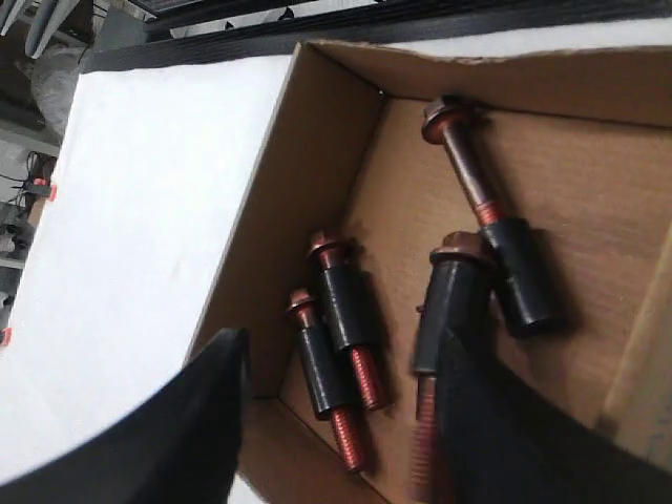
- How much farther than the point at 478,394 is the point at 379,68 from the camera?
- 10.1 centimeters
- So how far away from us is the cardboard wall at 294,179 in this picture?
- 20.6 centimeters
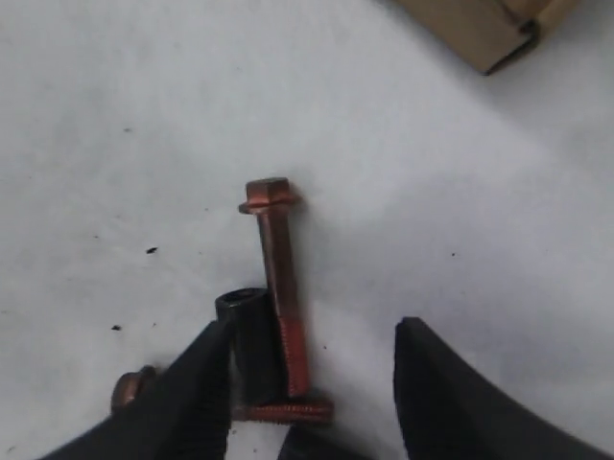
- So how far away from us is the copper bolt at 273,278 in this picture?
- 15.9 centimeters
